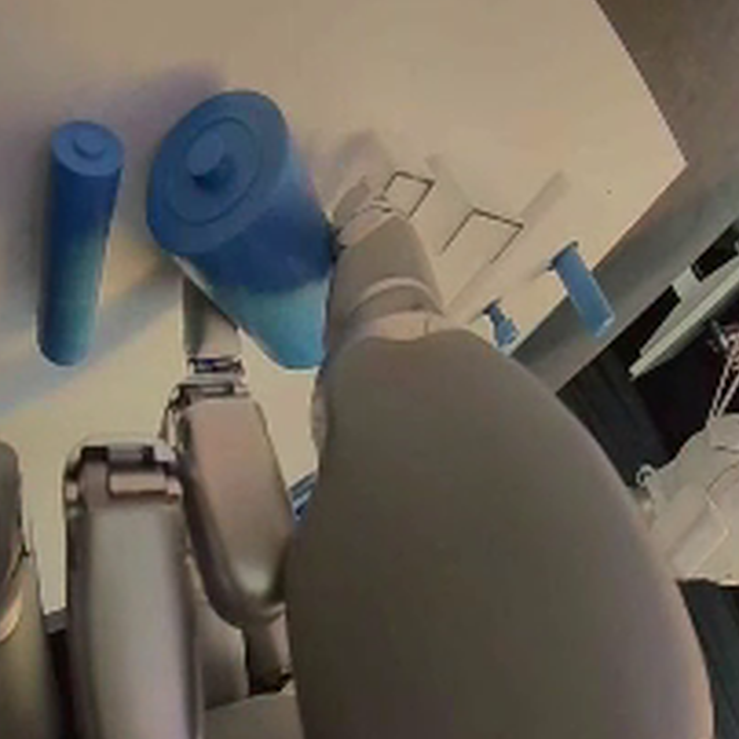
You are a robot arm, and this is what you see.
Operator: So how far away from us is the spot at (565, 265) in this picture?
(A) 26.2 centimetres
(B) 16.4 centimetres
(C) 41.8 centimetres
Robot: A
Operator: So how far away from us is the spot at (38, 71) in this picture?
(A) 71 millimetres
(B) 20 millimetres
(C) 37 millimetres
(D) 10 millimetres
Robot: A
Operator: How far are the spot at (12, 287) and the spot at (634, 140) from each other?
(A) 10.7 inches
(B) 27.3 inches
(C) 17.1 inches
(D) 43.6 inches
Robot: A
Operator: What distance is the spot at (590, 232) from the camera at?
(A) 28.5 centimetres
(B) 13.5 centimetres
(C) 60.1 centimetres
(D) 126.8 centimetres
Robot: A
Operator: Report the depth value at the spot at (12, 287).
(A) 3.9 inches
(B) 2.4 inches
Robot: A
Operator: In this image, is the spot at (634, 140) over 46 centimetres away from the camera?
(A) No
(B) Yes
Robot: A
